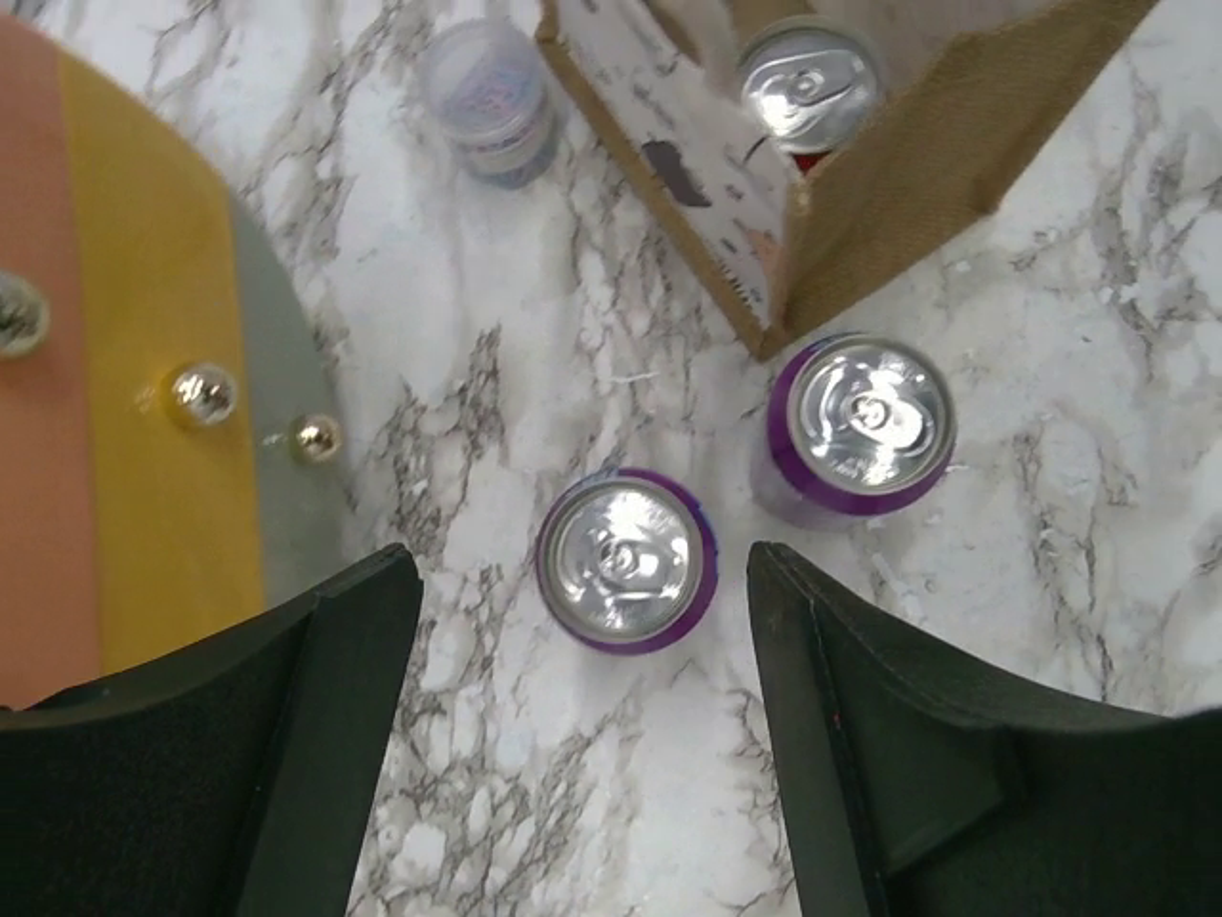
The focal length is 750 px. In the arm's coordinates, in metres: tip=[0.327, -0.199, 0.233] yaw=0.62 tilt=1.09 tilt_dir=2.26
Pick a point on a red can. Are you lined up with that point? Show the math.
Red can: at (808, 88)
Where the gripper would land, going straight down: (635, 586)
Offset right in the picture ≈ 0.065 m
Offset up in the picture ≈ 0.171 m
Picture right, in the arm's axes = (cos(yaw), sin(yaw)) = (cos(0.62), sin(0.62)) = (0.814, 0.581)
Picture up, in the arm's axes = (-sin(yaw), cos(yaw)) = (-0.581, 0.814)
Move = offset right * picture right + offset up * picture up = 0.065 * (0.814, 0.581) + 0.171 * (-0.581, 0.814) = (-0.046, 0.177) m
New position = tip + move = (0.327, -0.199) + (-0.046, 0.177) = (0.281, -0.022) m
Length of the move = sqrt((-0.046)^2 + 0.177^2) = 0.183 m
Lined up (within 0.02 m)? 0.183 >= 0.02, so no
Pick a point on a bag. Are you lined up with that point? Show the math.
Bag: at (919, 163)
Where the gripper would land, going straight down: (635, 586)
Offset right in the picture ≈ 0.105 m
Offset up in the picture ≈ 0.150 m
Picture right, in the arm's axes = (cos(yaw), sin(yaw)) = (cos(0.62), sin(0.62)) = (0.814, 0.581)
Picture up, in the arm's axes = (-sin(yaw), cos(yaw)) = (-0.581, 0.814)
Move = offset right * picture right + offset up * picture up = 0.105 * (0.814, 0.581) + 0.150 * (-0.581, 0.814) = (-0.002, 0.183) m
New position = tip + move = (0.327, -0.199) + (-0.002, 0.183) = (0.325, -0.016) m
Length of the move = sqrt((-0.002)^2 + 0.183^2) = 0.183 m
Lined up (within 0.02 m)? 0.183 >= 0.02, so no
